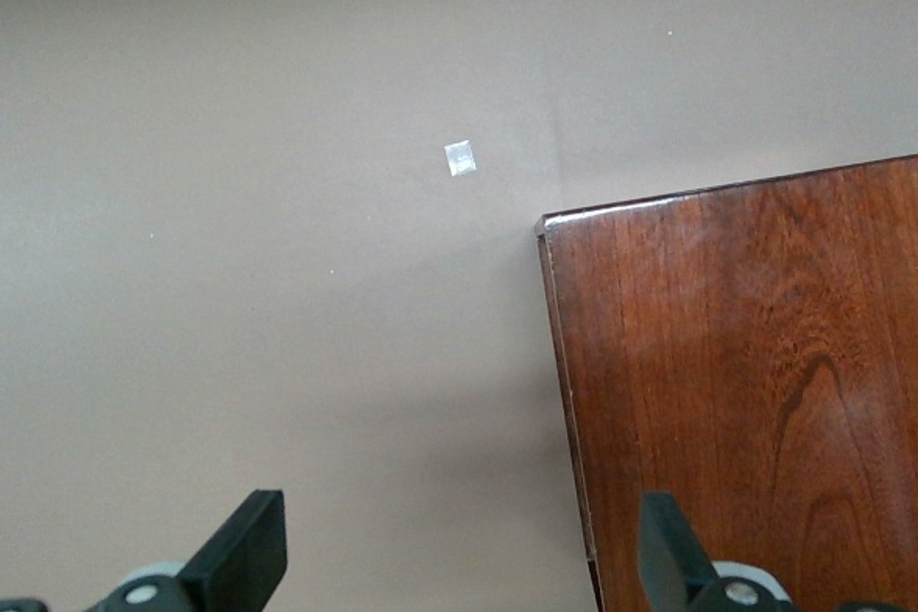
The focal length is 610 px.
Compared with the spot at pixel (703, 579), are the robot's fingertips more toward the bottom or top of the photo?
Top

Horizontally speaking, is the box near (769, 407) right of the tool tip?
Yes

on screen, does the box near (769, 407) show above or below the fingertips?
Above

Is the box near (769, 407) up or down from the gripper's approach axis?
Down

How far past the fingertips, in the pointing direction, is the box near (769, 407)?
~20.9 cm

